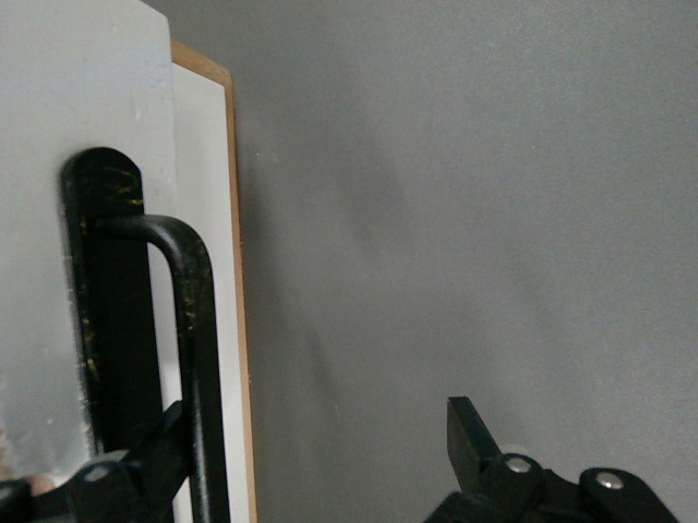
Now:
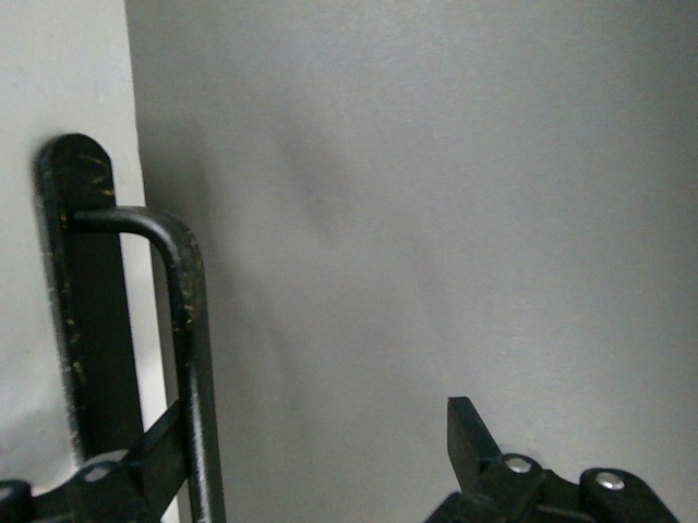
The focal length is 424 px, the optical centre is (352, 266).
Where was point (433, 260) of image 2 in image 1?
[677, 287]
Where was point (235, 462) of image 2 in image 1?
[417, 492]
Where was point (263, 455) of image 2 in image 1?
[449, 489]
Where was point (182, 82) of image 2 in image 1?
[398, 92]
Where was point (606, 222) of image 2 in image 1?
out of view
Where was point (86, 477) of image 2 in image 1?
on the gripper
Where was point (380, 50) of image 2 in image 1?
[628, 46]
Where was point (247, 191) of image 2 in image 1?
[458, 204]
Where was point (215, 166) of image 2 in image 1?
[425, 177]
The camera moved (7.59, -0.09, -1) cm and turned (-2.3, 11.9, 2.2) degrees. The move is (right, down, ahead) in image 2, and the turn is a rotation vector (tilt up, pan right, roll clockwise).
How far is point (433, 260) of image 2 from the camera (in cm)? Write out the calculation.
Same point in image 1: (677, 287)
Lens distortion: small
Corrected for the turn = (677, 287) rotated by (2.3, -11.9, -2.2) degrees = (555, 259)
Parallax in x = 555 - 433 = 122 px
Pixels from centre = 555 - 352 = 203 px
Depth = (focal length * move right - pixels from centre * move ahead) / parallax = (424 * 7.59 - 203 * (-1)) / 122 = (3218.16 - (-203)) / 122 = 3421.16 / 122 = 28.0 cm
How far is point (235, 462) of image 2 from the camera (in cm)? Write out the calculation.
Same point in image 1: (417, 492)
Lens distortion: small
Corrected for the turn = (417, 492) rotated by (2.3, -11.9, -2.2) degrees = (336, 467)
Parallax in x = 336 - 235 = 101 px
Pixels from centre = 336 - 352 = -16 px
Depth = (focal length * move right - pixels from centre * move ahead) / parallax = (424 * 7.59 - (-16) * (-1)) / 101 = (3218.16 - 16) / 101 = 3202.16 / 101 = 31.7 cm
